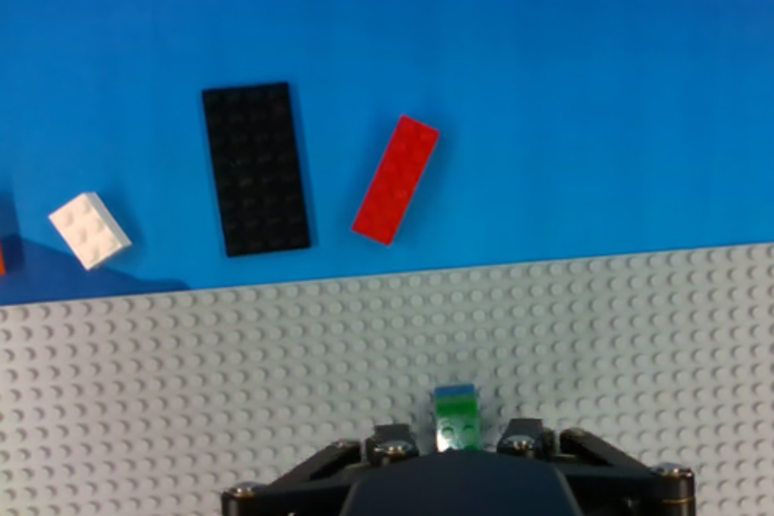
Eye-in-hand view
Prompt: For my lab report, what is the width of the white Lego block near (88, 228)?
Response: 18 mm

